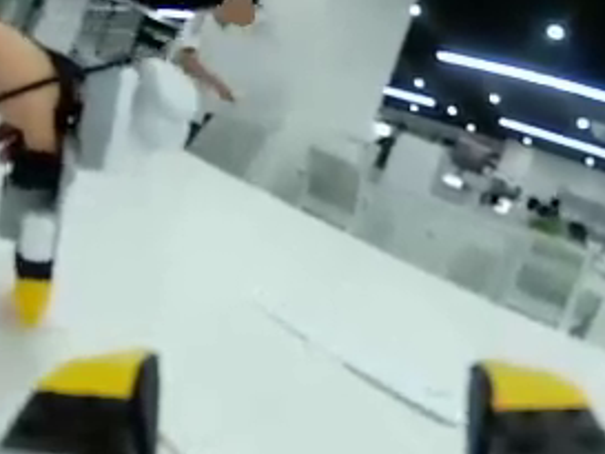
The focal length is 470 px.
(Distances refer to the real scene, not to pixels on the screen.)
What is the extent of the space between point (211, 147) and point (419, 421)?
2.10m

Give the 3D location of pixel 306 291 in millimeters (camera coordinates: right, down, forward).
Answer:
(6, 82, 592)

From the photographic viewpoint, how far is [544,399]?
0.09 m

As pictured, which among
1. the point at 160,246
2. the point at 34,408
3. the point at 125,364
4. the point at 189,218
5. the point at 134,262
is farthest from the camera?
the point at 189,218

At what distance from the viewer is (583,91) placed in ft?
13.23

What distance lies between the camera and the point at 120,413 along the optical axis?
0.09 metres

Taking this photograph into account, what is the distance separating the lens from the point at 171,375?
31.6 cm

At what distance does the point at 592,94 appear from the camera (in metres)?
3.98

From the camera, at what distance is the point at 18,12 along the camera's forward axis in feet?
14.84

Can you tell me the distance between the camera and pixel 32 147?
0.26m

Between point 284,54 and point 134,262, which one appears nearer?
point 134,262

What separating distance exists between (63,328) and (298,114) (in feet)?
8.37

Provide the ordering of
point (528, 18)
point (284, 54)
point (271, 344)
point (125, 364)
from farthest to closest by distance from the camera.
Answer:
point (528, 18) > point (284, 54) > point (271, 344) > point (125, 364)

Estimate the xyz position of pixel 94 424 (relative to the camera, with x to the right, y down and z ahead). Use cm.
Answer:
(-4.1, 4.1, 8.1)

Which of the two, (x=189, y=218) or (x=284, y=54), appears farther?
(x=284, y=54)

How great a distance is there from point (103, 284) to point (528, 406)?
0.39 meters

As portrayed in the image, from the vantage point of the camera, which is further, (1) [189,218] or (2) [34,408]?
(1) [189,218]

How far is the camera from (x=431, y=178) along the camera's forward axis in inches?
102.87

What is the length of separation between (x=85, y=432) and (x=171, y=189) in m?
0.81

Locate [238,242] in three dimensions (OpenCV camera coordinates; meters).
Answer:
(-0.095, 0.024, 0.692)

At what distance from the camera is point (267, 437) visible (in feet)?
0.94

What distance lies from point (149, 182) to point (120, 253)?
0.38 meters

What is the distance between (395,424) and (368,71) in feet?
9.83
